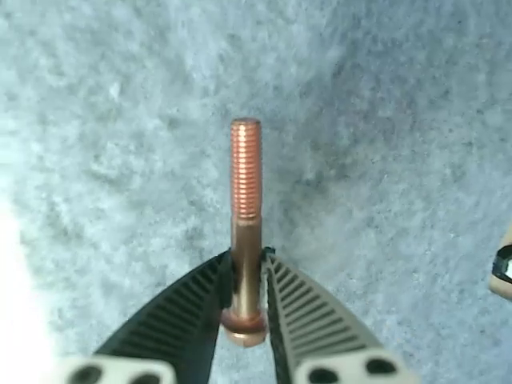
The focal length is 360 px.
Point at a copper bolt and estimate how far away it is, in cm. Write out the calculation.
Position in the image: (244, 323)
Edge pixels: (238, 119), (244, 346)
Apparent size = √((244 − 238)² + (346 − 119)²) = 227 px
Real size ≈ 7.8 cm
Distance from the camera = focal length × real size / apparent size = 360 × 7.8 / 227 = 12.4 cm
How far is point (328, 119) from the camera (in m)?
0.14
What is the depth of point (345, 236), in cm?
16.7
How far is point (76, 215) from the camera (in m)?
0.14
